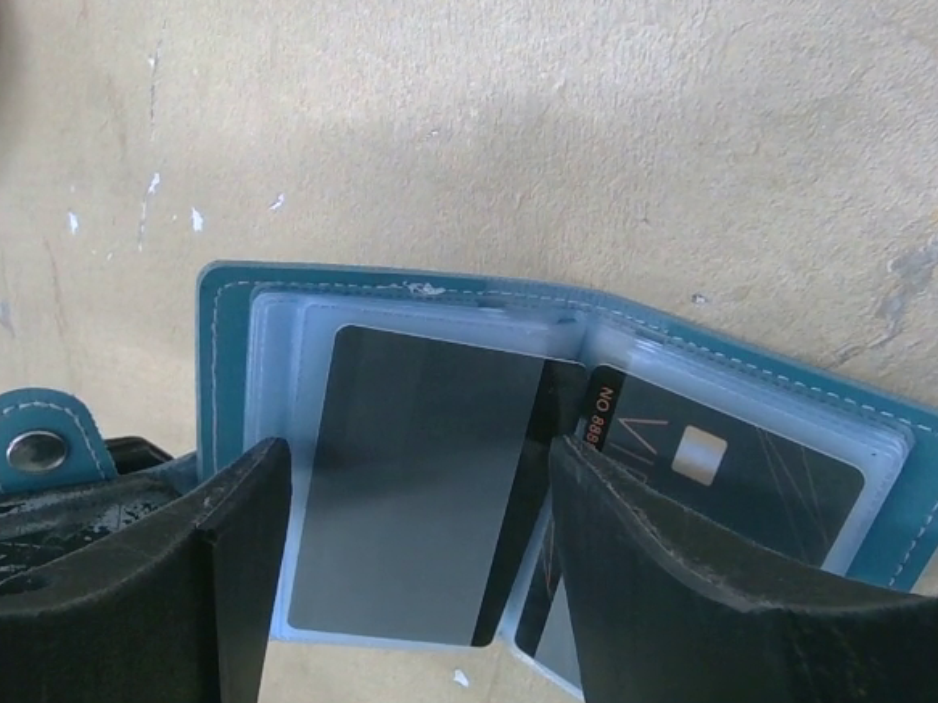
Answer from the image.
Query: Suppose a hand presses on the camera-view left side of the dark VIP card located at (766, 486) and shoves it sideways; will the dark VIP card located at (766, 486) go away from the gripper or toward the gripper?
Result: away from the gripper
Query: Where would you grab the dark VIP card located at (766, 486), its right or left side, to pull it in toward the middle of the image?
Result: left
